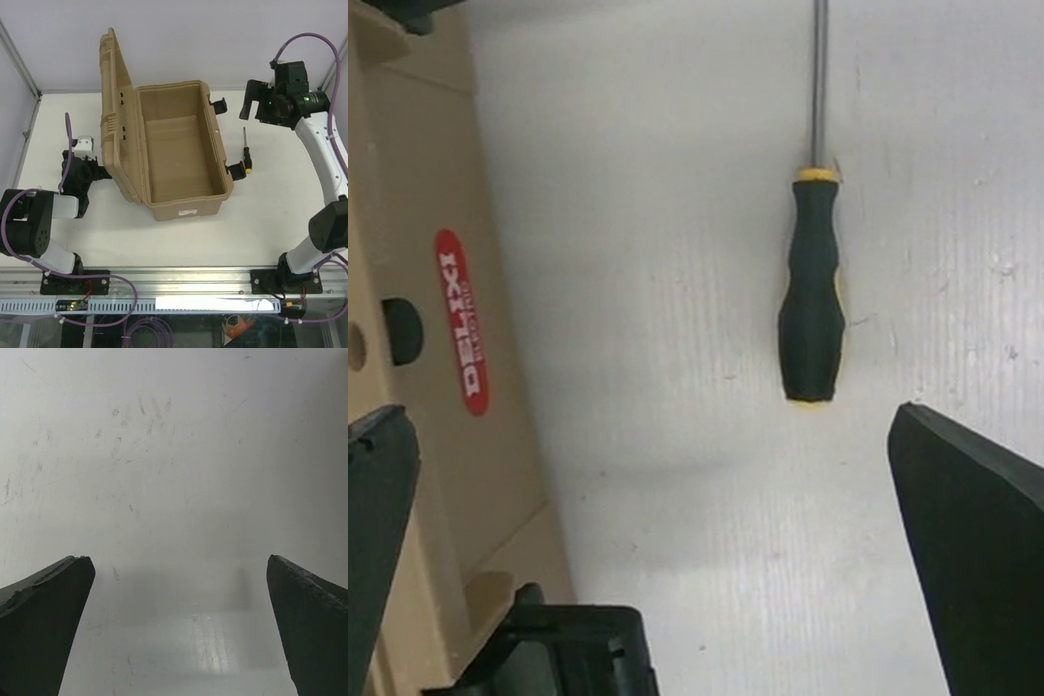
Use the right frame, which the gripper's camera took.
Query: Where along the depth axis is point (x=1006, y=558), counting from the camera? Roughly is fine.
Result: 10 cm.
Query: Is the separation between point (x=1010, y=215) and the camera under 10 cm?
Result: No.
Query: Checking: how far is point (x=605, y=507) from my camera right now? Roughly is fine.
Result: 41 cm.
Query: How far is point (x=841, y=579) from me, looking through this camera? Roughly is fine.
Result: 39 cm.
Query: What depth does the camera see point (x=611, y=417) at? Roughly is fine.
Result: 40 cm.
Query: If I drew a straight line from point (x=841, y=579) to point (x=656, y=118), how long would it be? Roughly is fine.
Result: 23 cm.
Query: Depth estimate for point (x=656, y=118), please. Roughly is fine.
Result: 37 cm.
